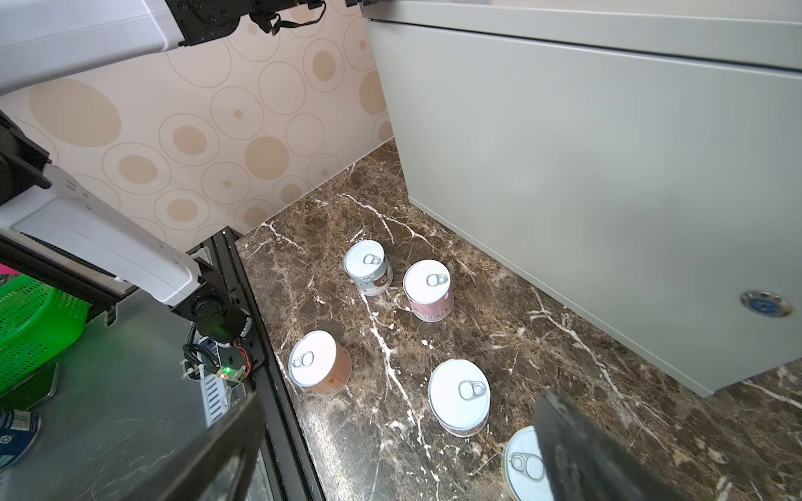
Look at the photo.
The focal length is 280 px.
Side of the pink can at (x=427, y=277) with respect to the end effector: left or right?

Right.

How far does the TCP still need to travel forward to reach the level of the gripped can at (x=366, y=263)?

36.4 centimeters.

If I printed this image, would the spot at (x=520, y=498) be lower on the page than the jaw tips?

Yes.

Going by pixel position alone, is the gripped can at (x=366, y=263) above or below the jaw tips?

Above.

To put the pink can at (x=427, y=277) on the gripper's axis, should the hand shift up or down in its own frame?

Down.

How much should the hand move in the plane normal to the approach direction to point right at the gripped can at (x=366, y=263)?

Left by 5.6 centimeters, then down by 15.7 centimeters.

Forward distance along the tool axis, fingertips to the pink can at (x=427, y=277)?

31.6 centimeters.

